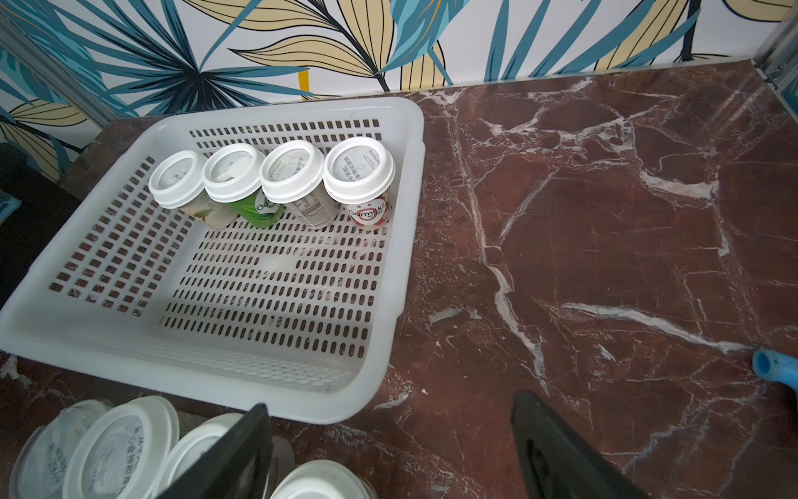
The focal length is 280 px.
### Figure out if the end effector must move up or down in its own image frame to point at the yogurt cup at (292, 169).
up

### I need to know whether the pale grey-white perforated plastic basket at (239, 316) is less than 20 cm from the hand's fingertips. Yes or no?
No

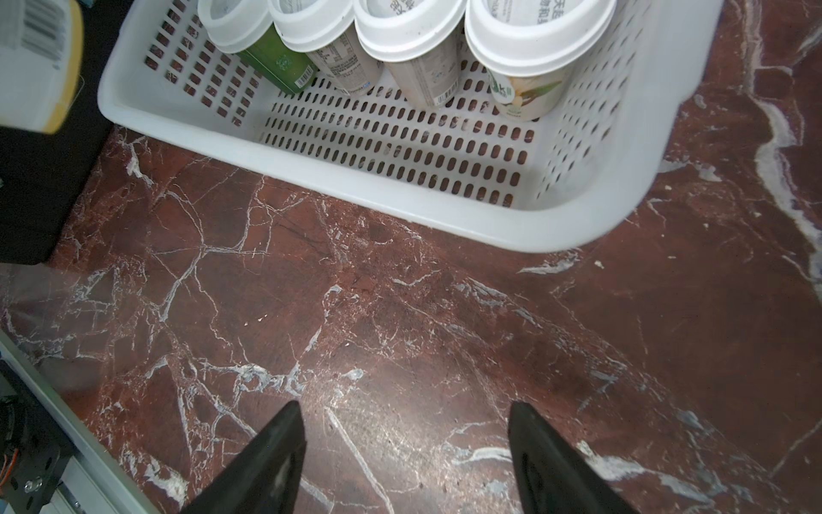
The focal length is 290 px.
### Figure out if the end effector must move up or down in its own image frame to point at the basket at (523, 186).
up

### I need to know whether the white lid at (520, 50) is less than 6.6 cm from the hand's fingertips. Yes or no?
No

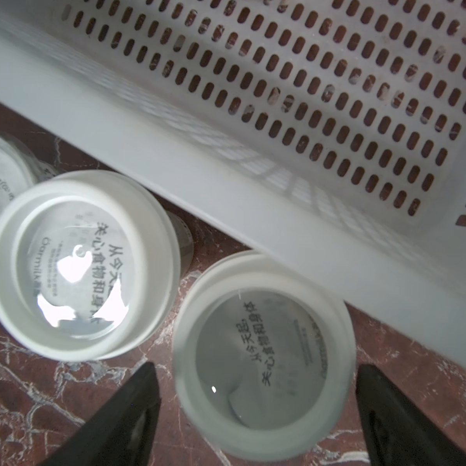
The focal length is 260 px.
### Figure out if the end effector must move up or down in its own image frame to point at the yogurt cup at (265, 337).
up

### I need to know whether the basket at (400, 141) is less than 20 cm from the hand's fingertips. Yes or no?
Yes

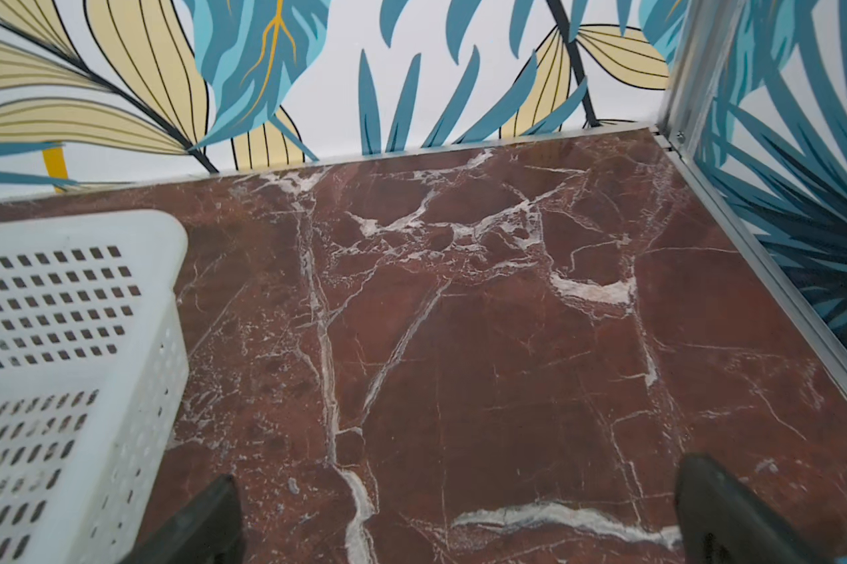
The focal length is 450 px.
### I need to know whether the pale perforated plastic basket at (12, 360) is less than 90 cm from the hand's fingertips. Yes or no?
Yes

